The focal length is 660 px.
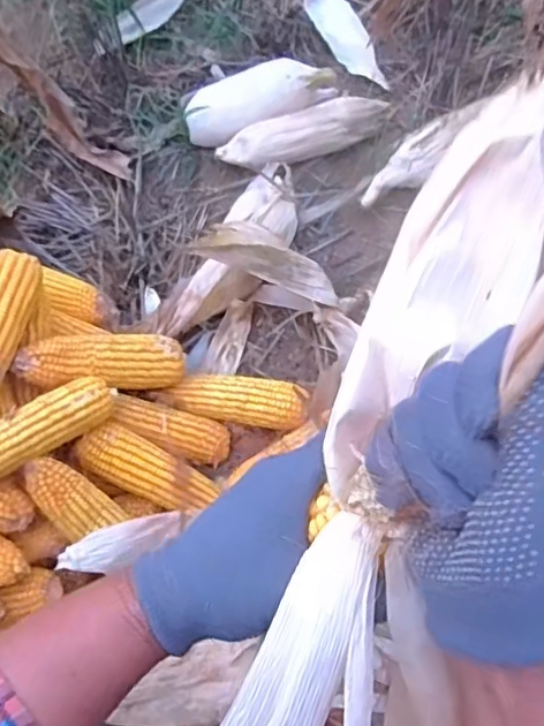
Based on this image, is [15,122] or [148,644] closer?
[148,644]

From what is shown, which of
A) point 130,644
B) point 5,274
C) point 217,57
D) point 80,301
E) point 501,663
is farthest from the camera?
point 217,57

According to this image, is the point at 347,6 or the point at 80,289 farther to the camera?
the point at 347,6

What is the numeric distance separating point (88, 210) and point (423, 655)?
84.1 centimetres

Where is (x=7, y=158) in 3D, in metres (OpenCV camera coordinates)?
(-0.398, -0.307, 1.025)

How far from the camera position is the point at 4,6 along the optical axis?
3.869ft

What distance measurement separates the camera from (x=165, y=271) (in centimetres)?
93.4

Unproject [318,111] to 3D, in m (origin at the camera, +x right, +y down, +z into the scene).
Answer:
(0.070, -0.372, 0.991)

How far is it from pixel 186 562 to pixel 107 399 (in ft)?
1.45

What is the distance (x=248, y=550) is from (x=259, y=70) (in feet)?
2.84

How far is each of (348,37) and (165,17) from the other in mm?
295

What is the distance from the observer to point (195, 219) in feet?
3.23

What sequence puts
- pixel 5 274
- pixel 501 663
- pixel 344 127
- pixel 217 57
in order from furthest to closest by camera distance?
pixel 217 57 > pixel 344 127 > pixel 5 274 > pixel 501 663

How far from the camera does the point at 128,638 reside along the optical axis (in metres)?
0.29

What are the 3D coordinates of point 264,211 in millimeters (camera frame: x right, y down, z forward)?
(-9, -207, 919)

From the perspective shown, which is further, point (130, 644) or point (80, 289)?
point (80, 289)

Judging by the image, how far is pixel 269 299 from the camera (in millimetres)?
913

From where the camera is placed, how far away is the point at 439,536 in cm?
24.6

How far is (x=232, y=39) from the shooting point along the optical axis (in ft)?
3.61

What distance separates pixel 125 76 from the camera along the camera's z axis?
3.580 feet

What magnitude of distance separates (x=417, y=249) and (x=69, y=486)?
49.4 cm

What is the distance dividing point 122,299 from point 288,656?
0.69 metres

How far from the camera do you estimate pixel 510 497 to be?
21.5 cm
